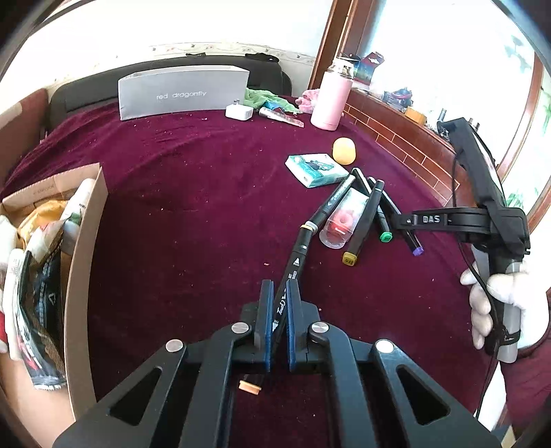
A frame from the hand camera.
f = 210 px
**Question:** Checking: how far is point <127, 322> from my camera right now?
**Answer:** 108 mm

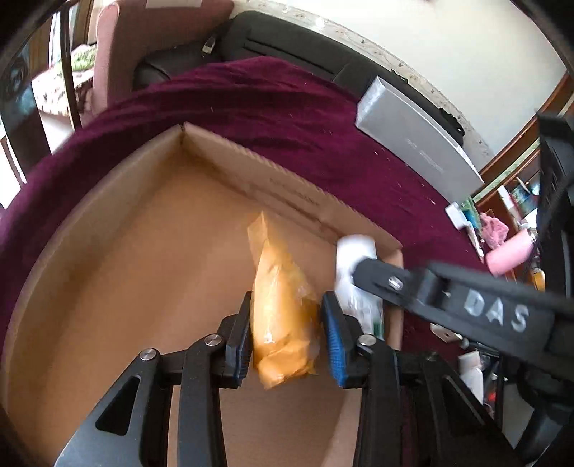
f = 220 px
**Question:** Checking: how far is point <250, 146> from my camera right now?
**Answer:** 205 mm

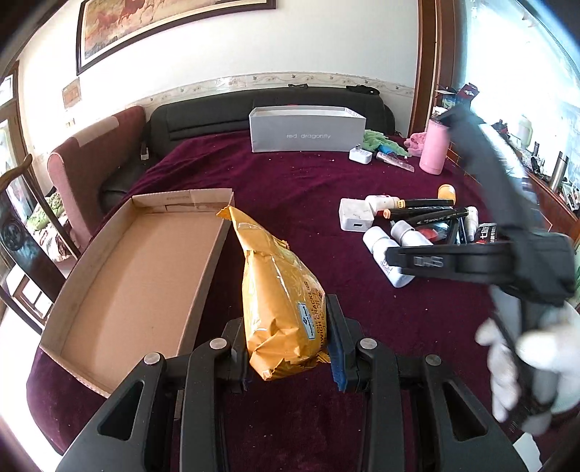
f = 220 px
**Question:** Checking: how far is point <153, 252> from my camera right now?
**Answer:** 263 mm

